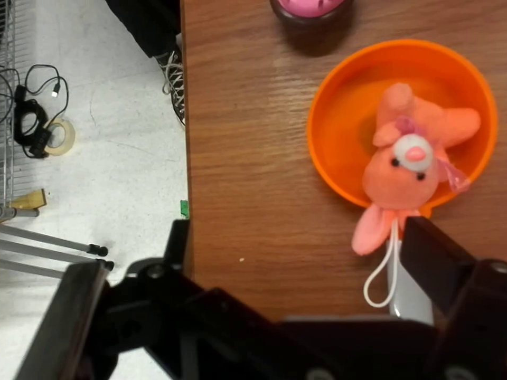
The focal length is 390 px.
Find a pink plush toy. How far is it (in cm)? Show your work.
Location: (420, 127)
Opposite edges: (367, 166), (467, 188)
Size in pixels = √((467 - 367)² + (188 - 166)²) = 102 px
True size ≈ 4.8 cm
Distance = focal length · true size / size in pixels = 390 · 4.8 / 102 = 18.4 cm
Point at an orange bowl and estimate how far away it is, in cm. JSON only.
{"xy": [420, 64], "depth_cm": 20.8}
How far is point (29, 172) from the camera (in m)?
1.224
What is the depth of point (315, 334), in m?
0.088
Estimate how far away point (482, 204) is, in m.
0.214
